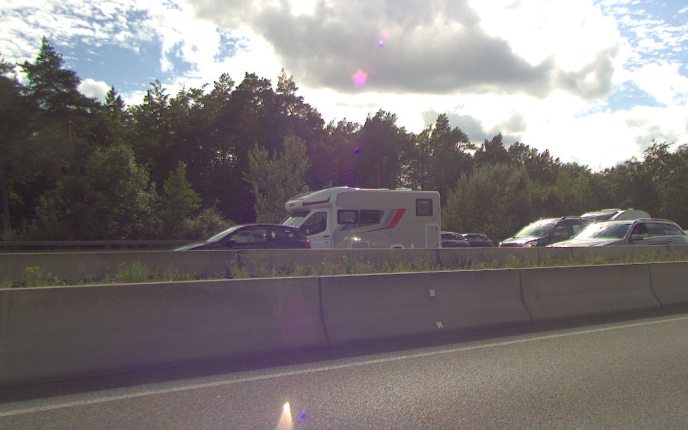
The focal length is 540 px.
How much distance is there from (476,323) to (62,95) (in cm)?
4782

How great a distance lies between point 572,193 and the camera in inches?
2064

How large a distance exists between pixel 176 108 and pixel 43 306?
48.9 m

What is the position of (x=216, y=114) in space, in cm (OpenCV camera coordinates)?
(-1266, -958, 5295)

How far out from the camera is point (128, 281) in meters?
5.30

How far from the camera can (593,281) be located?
9.21 m

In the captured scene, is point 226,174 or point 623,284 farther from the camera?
point 226,174

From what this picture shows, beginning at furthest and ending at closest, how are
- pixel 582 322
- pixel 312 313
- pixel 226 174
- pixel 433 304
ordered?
1. pixel 226 174
2. pixel 582 322
3. pixel 433 304
4. pixel 312 313

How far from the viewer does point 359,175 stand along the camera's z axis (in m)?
69.0

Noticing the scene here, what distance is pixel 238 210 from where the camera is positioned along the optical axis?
190 feet

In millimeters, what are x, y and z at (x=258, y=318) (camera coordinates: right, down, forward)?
(-959, 1119, 6004)

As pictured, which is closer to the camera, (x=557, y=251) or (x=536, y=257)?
(x=536, y=257)

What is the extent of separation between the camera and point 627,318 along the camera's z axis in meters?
8.30

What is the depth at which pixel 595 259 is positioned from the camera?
9.88 meters

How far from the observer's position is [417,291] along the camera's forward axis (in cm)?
721

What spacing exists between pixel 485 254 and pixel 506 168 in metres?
40.3

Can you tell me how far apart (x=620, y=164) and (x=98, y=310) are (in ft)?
229

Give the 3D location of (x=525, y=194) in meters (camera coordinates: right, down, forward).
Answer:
(16.73, -1.85, 49.60)

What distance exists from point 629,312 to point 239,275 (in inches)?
258

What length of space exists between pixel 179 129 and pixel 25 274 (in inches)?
1887

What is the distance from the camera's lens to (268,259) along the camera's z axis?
7.50m

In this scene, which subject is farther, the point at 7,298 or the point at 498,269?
the point at 498,269

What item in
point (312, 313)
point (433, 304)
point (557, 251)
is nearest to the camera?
point (312, 313)
